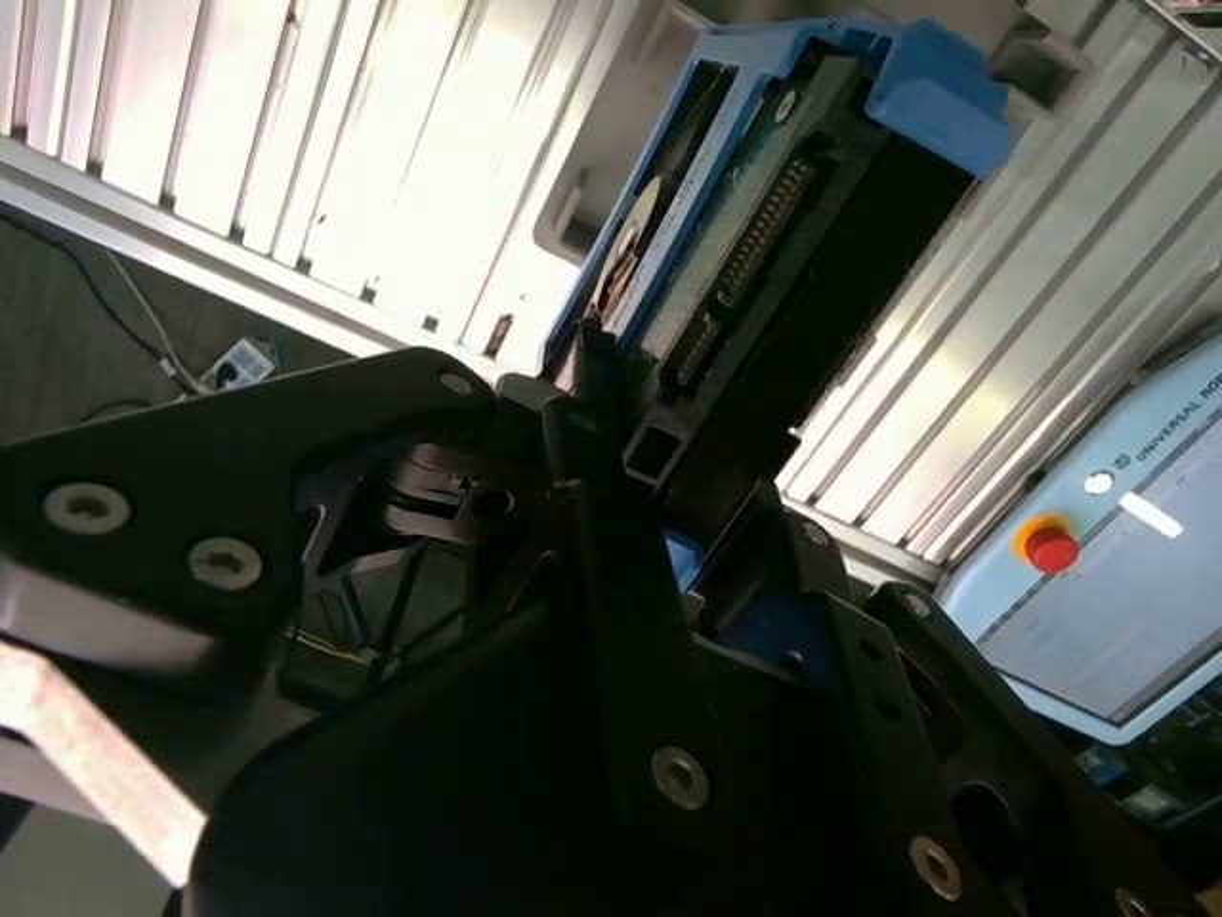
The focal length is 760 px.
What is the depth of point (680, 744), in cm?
6.8
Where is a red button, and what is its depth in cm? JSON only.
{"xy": [1051, 549], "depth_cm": 47.9}
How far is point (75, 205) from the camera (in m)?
0.427
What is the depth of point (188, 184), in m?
0.422
